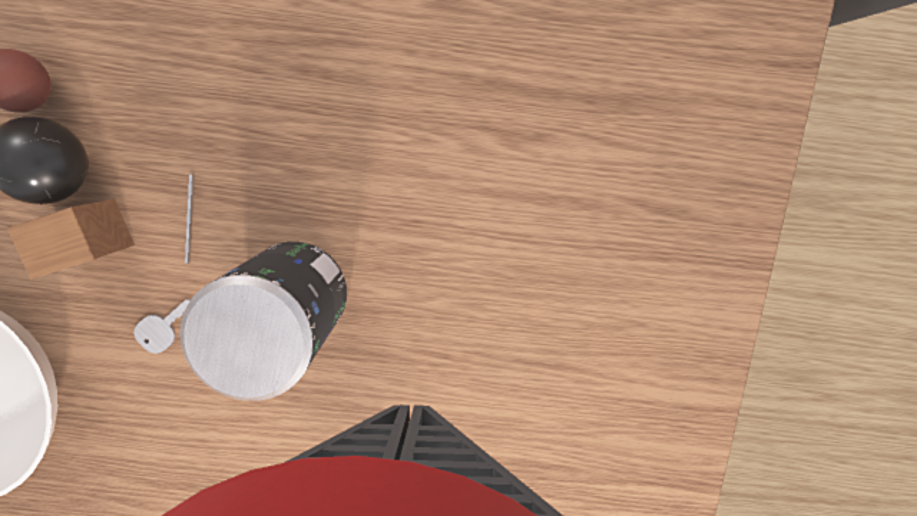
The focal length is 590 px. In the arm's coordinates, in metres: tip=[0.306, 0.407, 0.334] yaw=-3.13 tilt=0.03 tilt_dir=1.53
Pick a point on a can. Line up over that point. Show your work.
Can: pixel (264, 321)
Going straight down, the gripper lands at: (445, 229)
Offset right in the image ≈ -0.095 m
Offset up in the image ≈ -0.036 m
Image right, in the arm's axes = (cos(yaw), sin(yaw)) = (cos(-3.13), sin(-3.13)) = (-1.000, -0.012)
Image up, in the arm's axes = (-sin(yaw), cos(yaw)) = (0.012, -1.000)
Move = offset right * image right + offset up * image up = -0.095 * (-1.000, -0.012) + (-0.036) * (0.012, -1.000) = (0.095, 0.037) m
Goal = tip + move = (0.306, 0.407) + (0.095, 0.037) = (0.401, 0.444) m
Length of the move = sqrt(0.095^2 + 0.037^2) = 0.102 m
Lined up before moving (within 0.02 m)? 0.102 >= 0.02, so no
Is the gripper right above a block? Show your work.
Block: pixel (70, 237)
Going straight down, the gripper lands at: (445, 229)
Offset right in the image ≈ -0.238 m
Offset up in the image ≈ -0.004 m
Image right, in the arm's axes = (cos(yaw), sin(yaw)) = (cos(-3.13), sin(-3.13)) = (-1.000, -0.012)
Image up, in the arm's axes = (-sin(yaw), cos(yaw)) = (0.012, -1.000)
Move = offset right * image right + offset up * image up = -0.238 * (-1.000, -0.012) + (-0.004) * (0.012, -1.000) = (0.238, 0.007) m
Goal = tip + move = (0.306, 0.407) + (0.238, 0.007) = (0.544, 0.414) m
Length of the move = sqrt(0.238^2 + 0.007^2) = 0.238 m
Lined up (within 0.02 m)? 0.238 >= 0.02, so no
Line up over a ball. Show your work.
Ball: pixel (40, 161)
Going straight down, the gripper lands at: (445, 229)
Offset right in the image ≈ -0.251 m
Offset up in the image ≈ 0.044 m
Image right, in the arm's axes = (cos(yaw), sin(yaw)) = (cos(-3.13), sin(-3.13)) = (-1.000, -0.012)
Image up, in the arm's axes = (-sin(yaw), cos(yaw)) = (0.012, -1.000)
Move = offset right * image right + offset up * image up = -0.251 * (-1.000, -0.012) + 0.044 * (0.012, -1.000) = (0.252, -0.041) m
Goal = tip + move = (0.306, 0.407) + (0.252, -0.041) = (0.558, 0.366) m
Length of the move = sqrt(0.252^2 + (-0.041)^2) = 0.255 m
Lined up before moving (within 0.02 m)? 0.255 >= 0.02, so no
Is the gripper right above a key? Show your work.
Key: pixel (158, 330)
Going straight down, the gripper lands at: (445, 229)
Offset right in the image ≈ -0.212 m
Offset up in the image ≈ -0.082 m
Image right, in the arm's axes = (cos(yaw), sin(yaw)) = (cos(-3.13), sin(-3.13)) = (-1.000, -0.012)
Image up, in the arm's axes = (-sin(yaw), cos(yaw)) = (0.012, -1.000)
Move = offset right * image right + offset up * image up = -0.212 * (-1.000, -0.012) + (-0.082) * (0.012, -1.000) = (0.211, 0.085) m
Goal = tip + move = (0.306, 0.407) + (0.211, 0.085) = (0.517, 0.492) m
Length of the move = sqrt(0.211^2 + 0.085^2) = 0.227 m
Lined up (within 0.02 m)? 0.227 >= 0.02, so no
